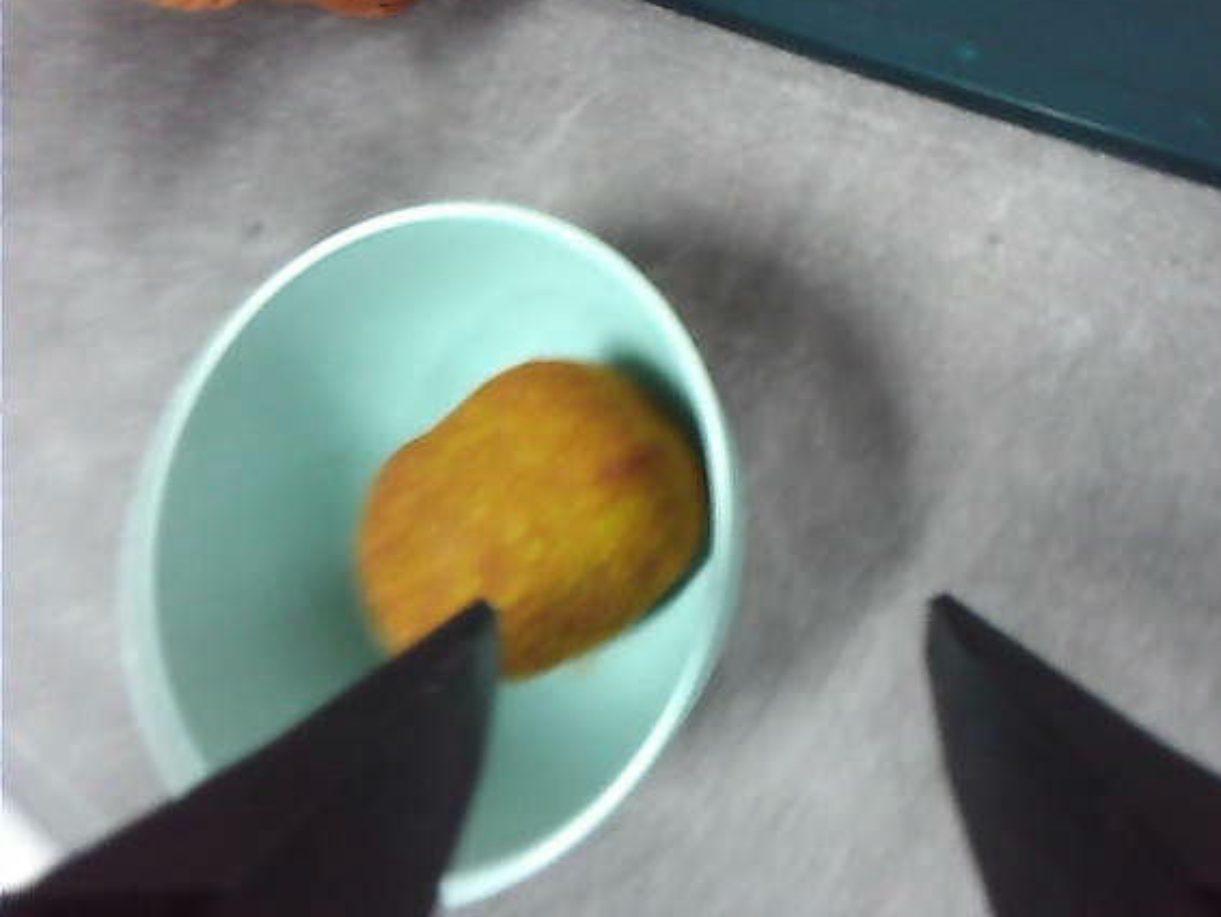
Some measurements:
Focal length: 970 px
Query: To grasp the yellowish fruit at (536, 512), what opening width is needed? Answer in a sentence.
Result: The width across the yellowish fruit at (536, 512) works out to 2.8 in.
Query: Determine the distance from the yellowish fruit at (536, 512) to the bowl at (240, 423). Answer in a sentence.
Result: Measured in 3D, the distance from the yellowish fruit at (536, 512) to the bowl at (240, 423) is 2.6 in.
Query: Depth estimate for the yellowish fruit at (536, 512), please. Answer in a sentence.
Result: From the viewpoint of this photo, the yellowish fruit at (536, 512) is 6.9 in away.
